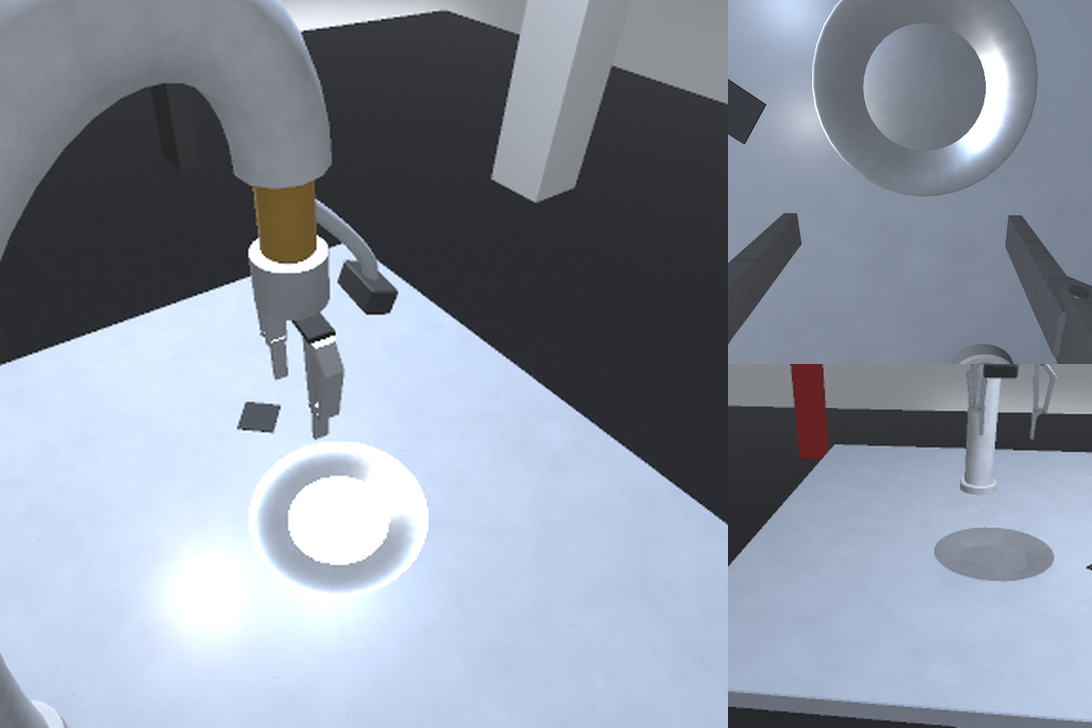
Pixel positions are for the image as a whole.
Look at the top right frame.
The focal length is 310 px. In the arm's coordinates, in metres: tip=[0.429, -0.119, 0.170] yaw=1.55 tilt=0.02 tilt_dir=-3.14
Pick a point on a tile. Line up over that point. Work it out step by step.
Tile: pixel (732, 109)
Where the gripper would land: (919, 134)
Offset right in the image ≈ -0.200 m
Offset up in the image ≈ 0.025 m
Image right, in the arm's axes = (cos(yaw), sin(yaw)) = (cos(1.55), sin(1.55)) = (0.021, 1.000)
Image up, in the arm's axes = (-sin(yaw), cos(yaw)) = (-1.000, 0.021)
Move = offset right × image right + offset up × image up = -0.200 × (0.021, 1.000) + 0.025 × (-1.000, 0.021) = (-0.029, -0.199) m
Goal = tip + move = (0.429, -0.119) + (-0.029, -0.199) = (0.400, -0.318) m
Length of the move = √((-0.029)² + (-0.199)²) = 0.201 m
Already lined up (within 0.02 m)? 0.201 ≥ 0.02, so no
